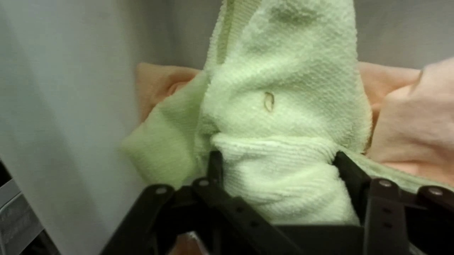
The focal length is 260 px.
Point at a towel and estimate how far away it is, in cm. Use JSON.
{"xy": [283, 183], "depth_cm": 13.4}
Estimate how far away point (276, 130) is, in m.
0.14
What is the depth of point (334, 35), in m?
0.12
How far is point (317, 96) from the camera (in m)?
0.14
